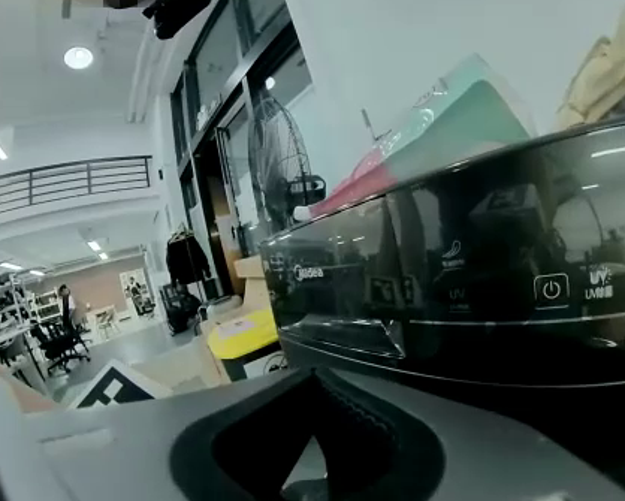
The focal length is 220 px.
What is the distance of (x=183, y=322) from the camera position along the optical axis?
3.123 metres

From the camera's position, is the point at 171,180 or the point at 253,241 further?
the point at 171,180

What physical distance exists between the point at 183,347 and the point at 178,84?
15.359 ft

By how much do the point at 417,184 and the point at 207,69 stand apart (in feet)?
13.477

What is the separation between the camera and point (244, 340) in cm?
77.8

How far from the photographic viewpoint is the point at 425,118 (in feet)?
0.436

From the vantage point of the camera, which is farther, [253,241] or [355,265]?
[253,241]

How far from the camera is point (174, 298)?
3.509 m

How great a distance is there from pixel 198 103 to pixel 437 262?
14.080ft

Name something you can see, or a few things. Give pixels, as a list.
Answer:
- control panel (556, 290)

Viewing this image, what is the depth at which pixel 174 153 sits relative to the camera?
3.692m

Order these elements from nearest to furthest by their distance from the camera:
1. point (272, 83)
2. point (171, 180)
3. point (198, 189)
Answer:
point (272, 83)
point (198, 189)
point (171, 180)

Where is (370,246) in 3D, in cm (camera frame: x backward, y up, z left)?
(-16.5, 0.4, -4.3)

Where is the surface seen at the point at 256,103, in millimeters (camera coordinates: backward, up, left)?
(-1909, 1385, 530)

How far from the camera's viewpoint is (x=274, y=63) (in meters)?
1.759

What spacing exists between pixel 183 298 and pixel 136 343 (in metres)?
1.102

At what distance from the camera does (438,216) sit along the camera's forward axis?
12.3 centimetres

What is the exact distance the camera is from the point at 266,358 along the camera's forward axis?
0.778m
